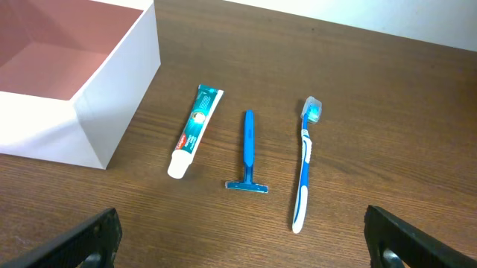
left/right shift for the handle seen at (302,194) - Right 2.6 inches
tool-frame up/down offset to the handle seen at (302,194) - Down 3.4 inches
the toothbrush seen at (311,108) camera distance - 12.8 inches
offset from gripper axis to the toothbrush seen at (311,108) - Right 3.9 inches and down 1.3 inches
